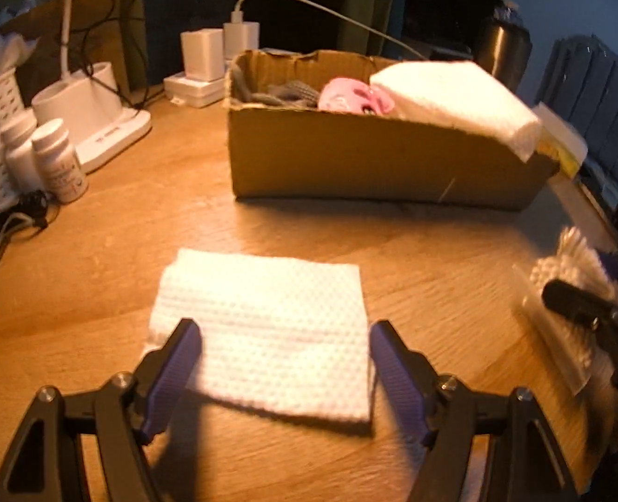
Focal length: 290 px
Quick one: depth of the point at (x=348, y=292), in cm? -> About 14 cm.
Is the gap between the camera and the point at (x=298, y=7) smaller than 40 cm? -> No.
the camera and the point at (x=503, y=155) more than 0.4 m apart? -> No.
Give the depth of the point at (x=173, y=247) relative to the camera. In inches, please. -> About 6 in.
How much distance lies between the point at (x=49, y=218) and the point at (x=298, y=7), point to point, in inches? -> About 34 in.
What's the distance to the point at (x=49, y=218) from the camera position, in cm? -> About 15 cm.
